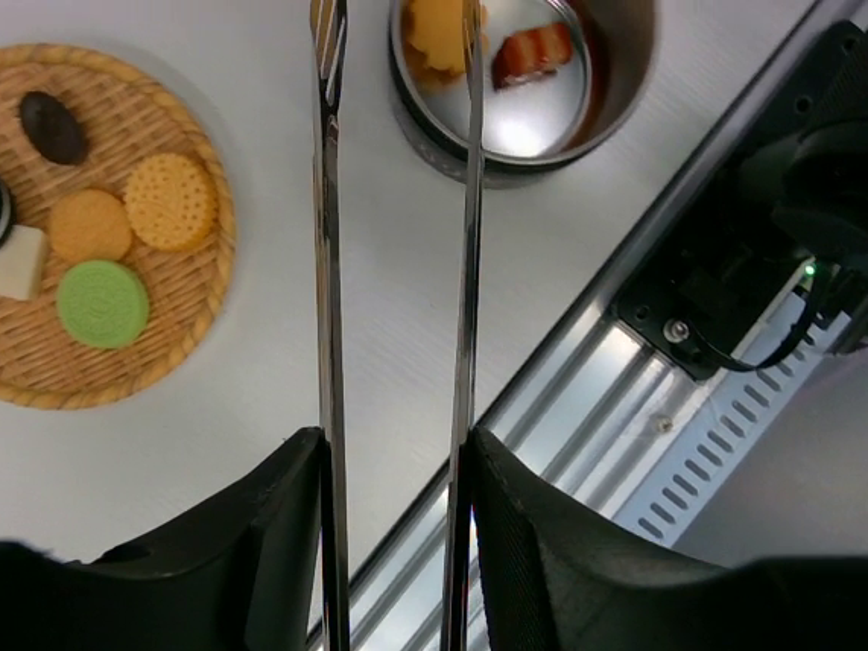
**Which way should the orange cookie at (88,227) slide to get farther from the centre of the photo, left or right? Format: JSON**
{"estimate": "left"}

**For a narrow frame that holds only half the photo, left or right, which half should go in so the orange cookie is excluded? Format: JSON**
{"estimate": "right"}

